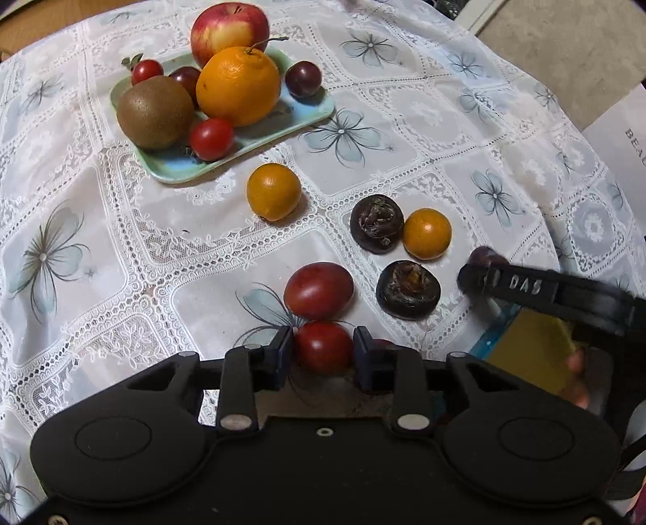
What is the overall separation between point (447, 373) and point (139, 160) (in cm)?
23.1

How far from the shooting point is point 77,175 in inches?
6.16

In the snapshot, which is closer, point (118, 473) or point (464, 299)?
point (118, 473)

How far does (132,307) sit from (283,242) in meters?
0.106

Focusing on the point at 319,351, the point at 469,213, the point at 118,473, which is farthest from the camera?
the point at 469,213

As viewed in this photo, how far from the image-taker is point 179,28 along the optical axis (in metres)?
0.254

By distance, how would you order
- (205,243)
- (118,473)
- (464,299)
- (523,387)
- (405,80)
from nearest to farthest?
(118,473) → (523,387) → (205,243) → (464,299) → (405,80)

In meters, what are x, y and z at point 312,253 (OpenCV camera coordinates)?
(-0.010, -0.007, 0.204)

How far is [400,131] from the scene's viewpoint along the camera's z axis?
277mm

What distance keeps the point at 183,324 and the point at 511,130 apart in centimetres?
44.2

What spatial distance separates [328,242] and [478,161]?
228mm

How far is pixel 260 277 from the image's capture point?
0.608 feet

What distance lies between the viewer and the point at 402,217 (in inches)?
8.39

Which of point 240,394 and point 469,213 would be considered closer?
point 240,394

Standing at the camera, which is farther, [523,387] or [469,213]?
[469,213]

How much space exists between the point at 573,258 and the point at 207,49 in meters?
0.520

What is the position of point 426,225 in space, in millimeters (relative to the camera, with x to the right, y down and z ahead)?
(71, -27, 204)

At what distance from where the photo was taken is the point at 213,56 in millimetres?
177

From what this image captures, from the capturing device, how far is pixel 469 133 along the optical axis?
1.076 ft

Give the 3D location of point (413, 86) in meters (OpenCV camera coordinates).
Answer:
(0.111, -0.226, 0.326)

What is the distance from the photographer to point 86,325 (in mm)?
131

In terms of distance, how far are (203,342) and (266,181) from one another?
4.08 inches

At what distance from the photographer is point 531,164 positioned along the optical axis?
31.3 cm
